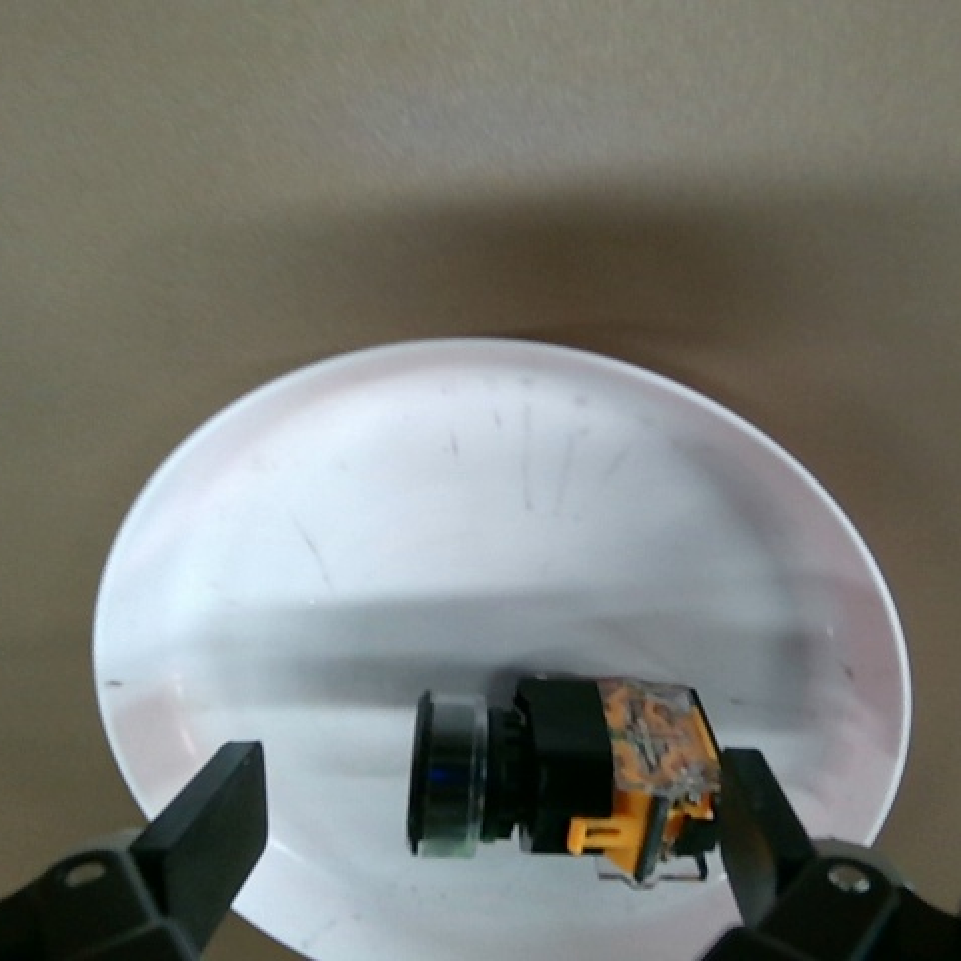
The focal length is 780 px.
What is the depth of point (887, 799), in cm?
17.3
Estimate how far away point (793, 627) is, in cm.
17.6
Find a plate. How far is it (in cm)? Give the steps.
Position in the image: (447, 515)
Endpoints: (95, 650), (903, 650)
Size in pixels = 903 − 95 = 808 px
True size ≈ 17.8 cm
Distance = focal length × true size / size in pixels = 780 × 17.8 / 808 = 17.2 cm
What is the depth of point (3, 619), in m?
0.20
